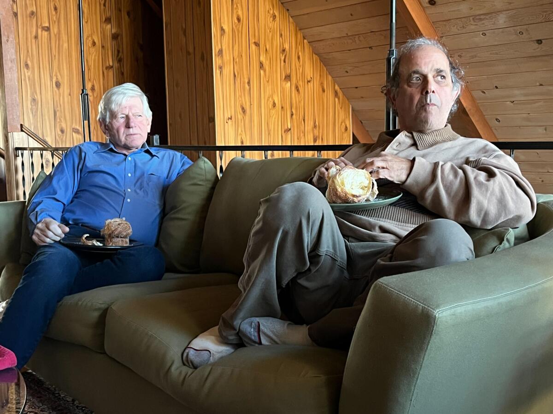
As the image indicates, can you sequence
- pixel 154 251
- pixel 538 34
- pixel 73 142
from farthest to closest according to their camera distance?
pixel 73 142, pixel 538 34, pixel 154 251

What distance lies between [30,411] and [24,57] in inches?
150

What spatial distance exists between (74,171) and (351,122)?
3743 millimetres

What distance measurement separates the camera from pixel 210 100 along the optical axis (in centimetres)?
445

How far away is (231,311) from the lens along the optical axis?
53.4 inches

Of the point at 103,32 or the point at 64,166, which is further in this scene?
the point at 103,32

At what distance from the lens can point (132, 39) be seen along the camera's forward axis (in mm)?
5672

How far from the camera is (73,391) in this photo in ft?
6.18

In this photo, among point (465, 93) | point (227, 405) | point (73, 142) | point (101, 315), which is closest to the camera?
point (227, 405)

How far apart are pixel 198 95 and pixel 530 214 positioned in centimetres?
344

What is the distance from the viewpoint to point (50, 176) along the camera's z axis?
2.36m

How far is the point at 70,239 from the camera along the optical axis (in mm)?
2131

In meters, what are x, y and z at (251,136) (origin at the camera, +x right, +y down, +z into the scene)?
(-0.21, -0.58, 4.77)

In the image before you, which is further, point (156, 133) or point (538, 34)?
point (156, 133)

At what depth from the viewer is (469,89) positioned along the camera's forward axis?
436 centimetres

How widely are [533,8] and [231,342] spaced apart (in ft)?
9.95

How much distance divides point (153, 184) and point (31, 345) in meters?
0.83

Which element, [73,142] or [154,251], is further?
[73,142]

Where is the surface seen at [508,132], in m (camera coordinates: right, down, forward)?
(1.83, -0.59, 4.55)

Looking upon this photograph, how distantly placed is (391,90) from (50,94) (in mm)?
4019

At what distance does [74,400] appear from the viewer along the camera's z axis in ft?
6.68

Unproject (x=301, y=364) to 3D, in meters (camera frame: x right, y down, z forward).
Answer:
(0.05, 0.32, 1.17)

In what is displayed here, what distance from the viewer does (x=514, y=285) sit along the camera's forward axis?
3.42 ft
